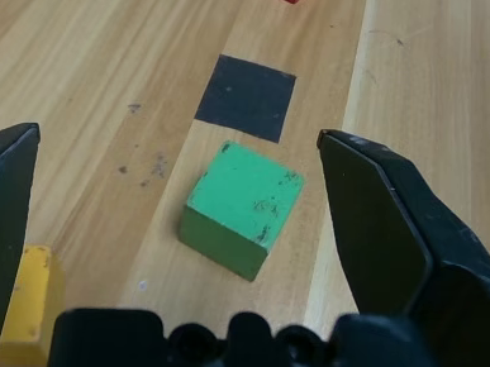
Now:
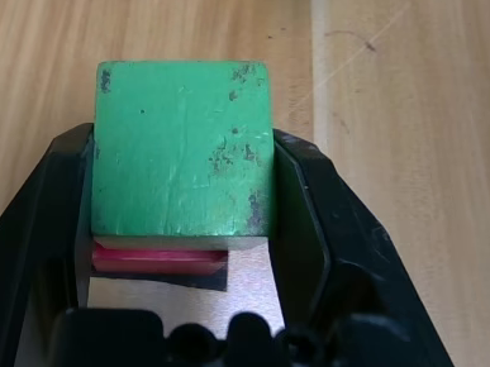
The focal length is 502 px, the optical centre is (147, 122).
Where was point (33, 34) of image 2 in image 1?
[183, 0]
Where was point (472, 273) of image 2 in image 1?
[445, 170]
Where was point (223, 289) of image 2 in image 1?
[273, 143]
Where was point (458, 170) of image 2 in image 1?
[448, 116]
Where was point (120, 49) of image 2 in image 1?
[235, 16]
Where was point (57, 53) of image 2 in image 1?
[196, 12]
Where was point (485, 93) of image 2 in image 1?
[478, 80]
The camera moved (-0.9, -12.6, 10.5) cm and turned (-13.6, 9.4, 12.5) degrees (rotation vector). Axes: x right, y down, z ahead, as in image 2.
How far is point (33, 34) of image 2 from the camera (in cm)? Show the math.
Same point in image 1: (183, 0)
Lens distortion: small
With the camera's turn undone = (183, 0) rotated by (13.6, -9.4, -12.5) degrees = (56, -133)
Shift in y = -133 - 34 = -167 px
Pixels from centre = -133 - 122 = -255 px
Depth = (focal length · move down - pixels from centre · move ahead) / shift = (502 · (-12.6) - (-255) · 10.5) / (-167) = (-6325.2 - (-2677.5)) / (-167) = -3647.7 / (-167) = 21.8 cm
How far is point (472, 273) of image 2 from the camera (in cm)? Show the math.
Same point in image 1: (445, 170)
Lens distortion: small
With the camera's turn undone = (445, 170) rotated by (13.6, -9.4, -12.5) degrees = (338, -2)
Shift in y = -2 - 273 = -275 px
Pixels from centre = -2 - 122 = -124 px
Depth = (focal length · move down - pixels from centre · move ahead) / shift = (502 · (-12.6) - (-124) · 10.5) / (-275) = (-6325.2 - (-1302)) / (-275) = -5023.2 / (-275) = 18.3 cm
